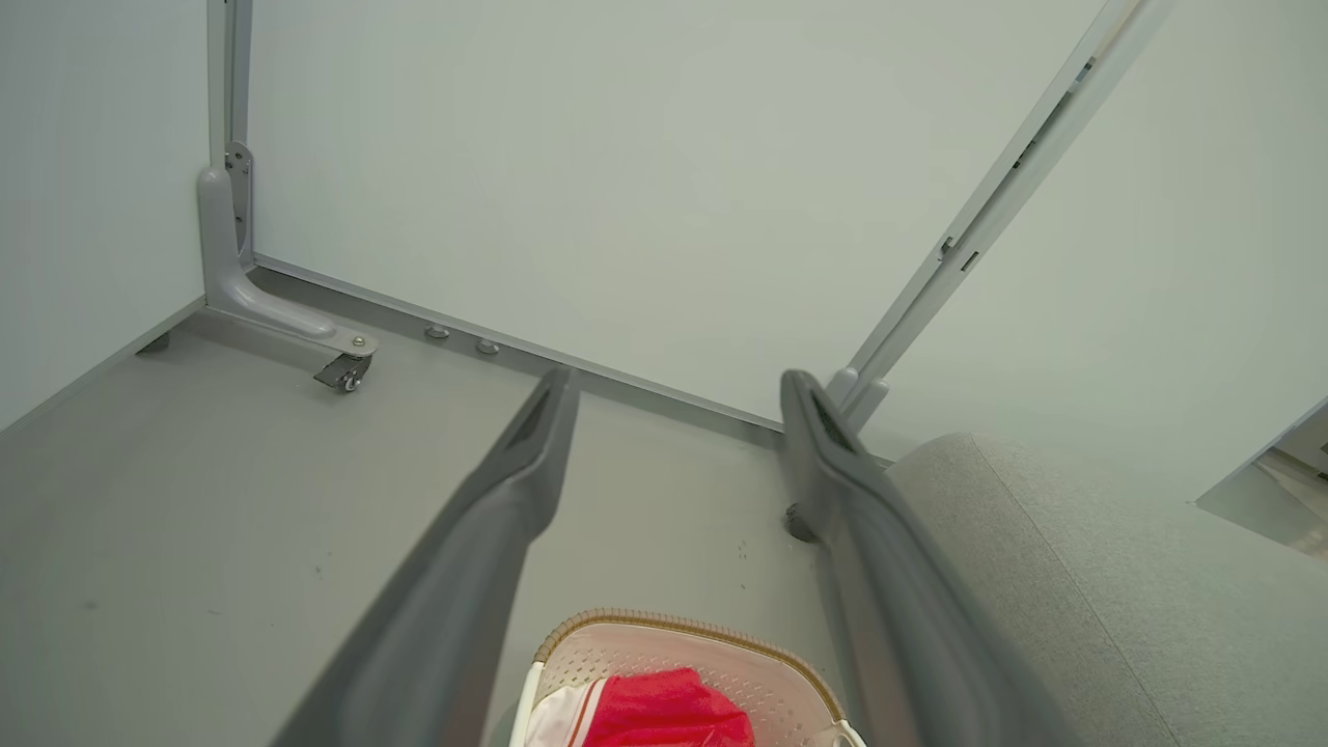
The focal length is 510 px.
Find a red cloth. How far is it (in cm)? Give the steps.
Location: (661, 712)
Opposite edges: (598, 707), (737, 707)
Span in the image = 737 − 598 = 139 px
True span ≈ 13.7 cm
Distance from the camera = focal length × true span / span in the image = 510 × 13.7 / 139 = 50.3 cm
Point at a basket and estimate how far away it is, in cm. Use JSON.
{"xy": [615, 641], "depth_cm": 46.4}
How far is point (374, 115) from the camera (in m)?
0.632
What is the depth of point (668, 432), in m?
0.921
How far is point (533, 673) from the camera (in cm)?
37.3
